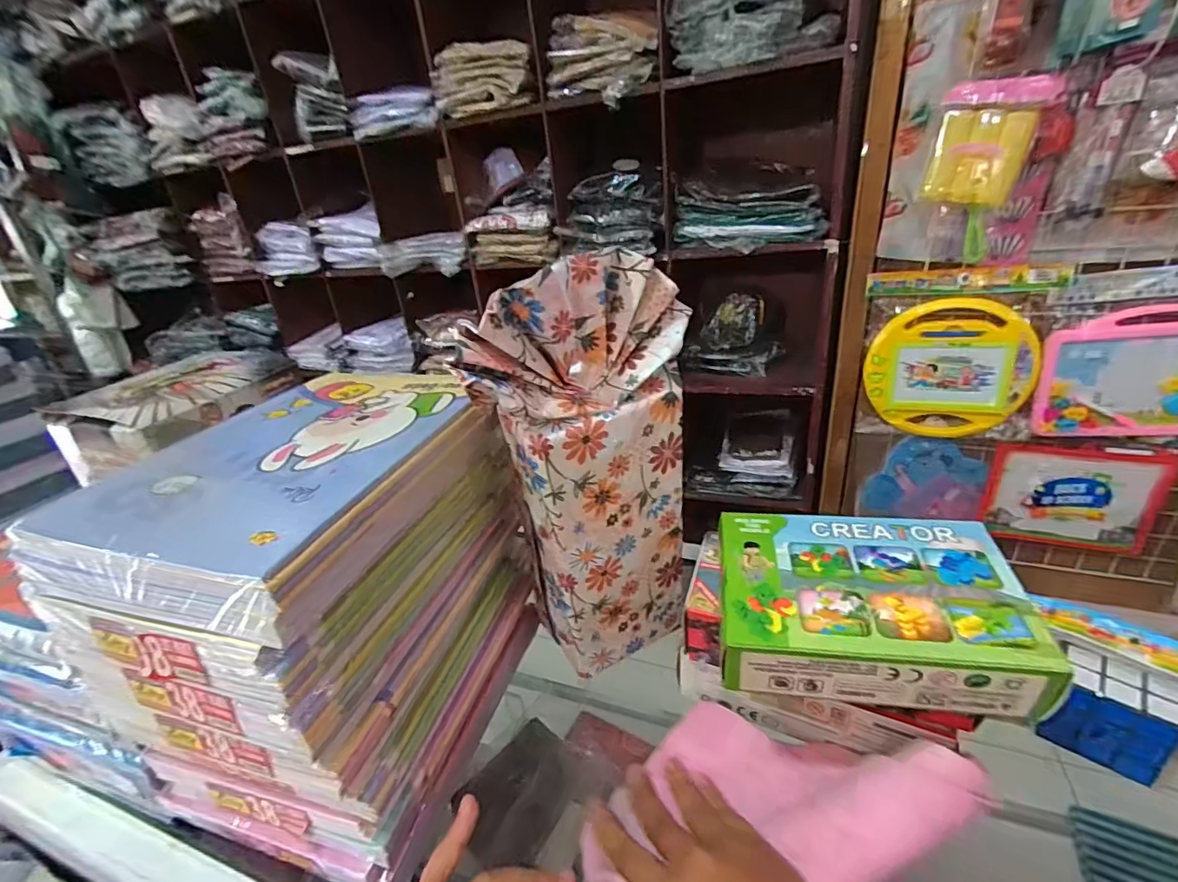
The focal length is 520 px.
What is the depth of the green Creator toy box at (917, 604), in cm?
28.7
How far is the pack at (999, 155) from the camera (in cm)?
81.7
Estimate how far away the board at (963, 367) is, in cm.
103.3
